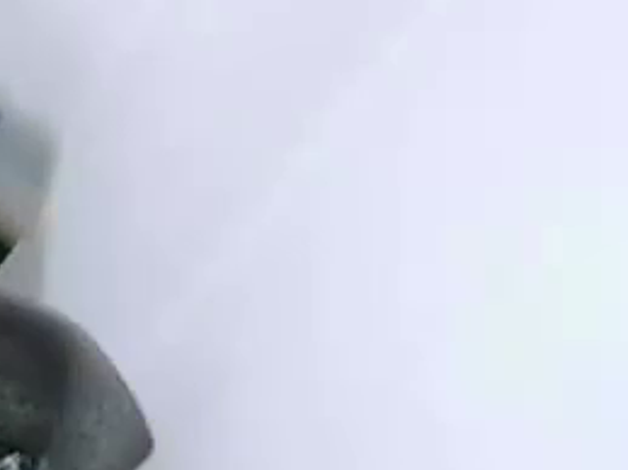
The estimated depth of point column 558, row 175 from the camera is 35.0 inches.
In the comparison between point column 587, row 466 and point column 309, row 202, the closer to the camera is point column 587, row 466.
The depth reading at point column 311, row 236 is 40.6 inches.
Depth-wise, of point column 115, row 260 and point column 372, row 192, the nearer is point column 372, row 192.
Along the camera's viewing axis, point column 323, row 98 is 45.1 inches out.
